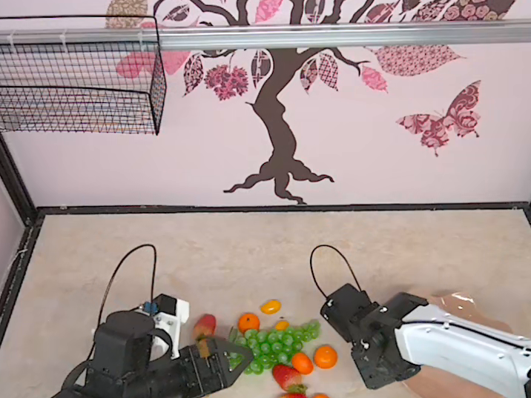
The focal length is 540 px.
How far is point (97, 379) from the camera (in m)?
0.607
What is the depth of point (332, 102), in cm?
108.0
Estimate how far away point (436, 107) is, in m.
1.101
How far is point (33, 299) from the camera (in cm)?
109.9
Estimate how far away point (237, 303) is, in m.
1.072
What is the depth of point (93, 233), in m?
1.201
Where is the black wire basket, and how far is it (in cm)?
(19, 64), 94.3 cm
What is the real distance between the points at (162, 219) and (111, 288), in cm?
64.4
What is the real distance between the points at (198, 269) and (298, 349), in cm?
28.9
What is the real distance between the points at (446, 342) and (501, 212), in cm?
76.1
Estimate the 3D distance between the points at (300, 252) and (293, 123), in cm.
27.2
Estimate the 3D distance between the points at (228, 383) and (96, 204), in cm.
73.4
